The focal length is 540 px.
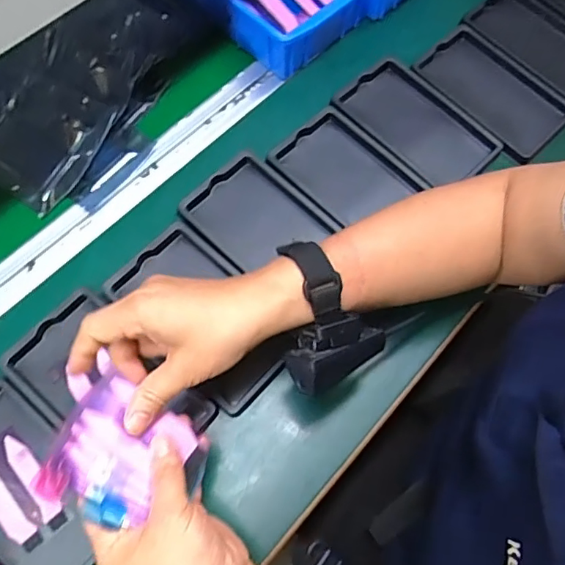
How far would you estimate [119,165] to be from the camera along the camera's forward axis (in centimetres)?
52.6

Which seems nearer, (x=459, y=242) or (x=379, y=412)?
(x=459, y=242)

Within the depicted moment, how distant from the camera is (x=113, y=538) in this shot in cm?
33.4

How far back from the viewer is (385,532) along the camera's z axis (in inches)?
18.86

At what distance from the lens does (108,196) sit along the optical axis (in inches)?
20.47

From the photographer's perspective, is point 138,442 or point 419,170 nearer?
point 138,442

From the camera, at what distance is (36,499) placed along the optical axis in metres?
0.414

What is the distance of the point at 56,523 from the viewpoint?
40.9 centimetres

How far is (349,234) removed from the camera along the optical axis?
378 millimetres

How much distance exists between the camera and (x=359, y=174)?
1.695 ft

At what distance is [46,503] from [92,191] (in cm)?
27.4

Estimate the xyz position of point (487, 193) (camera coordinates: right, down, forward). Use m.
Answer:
(0.153, -0.067, 0.390)

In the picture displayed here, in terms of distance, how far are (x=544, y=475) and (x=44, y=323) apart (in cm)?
38.5

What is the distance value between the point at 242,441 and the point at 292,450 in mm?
40

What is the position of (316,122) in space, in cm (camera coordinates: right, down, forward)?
(3.4, -15.9, 53.1)

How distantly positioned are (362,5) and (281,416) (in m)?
0.434

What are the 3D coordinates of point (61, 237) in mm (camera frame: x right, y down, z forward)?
(-204, -41, 504)

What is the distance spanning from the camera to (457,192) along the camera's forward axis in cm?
39.9

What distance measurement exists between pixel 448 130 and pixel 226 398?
340mm

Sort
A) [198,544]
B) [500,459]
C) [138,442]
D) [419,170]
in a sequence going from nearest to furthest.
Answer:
[500,459] < [198,544] < [138,442] < [419,170]

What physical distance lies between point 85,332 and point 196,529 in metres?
0.141

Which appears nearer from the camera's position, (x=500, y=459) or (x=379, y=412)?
(x=500, y=459)

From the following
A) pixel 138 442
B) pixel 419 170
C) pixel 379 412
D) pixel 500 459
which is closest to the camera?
pixel 500 459
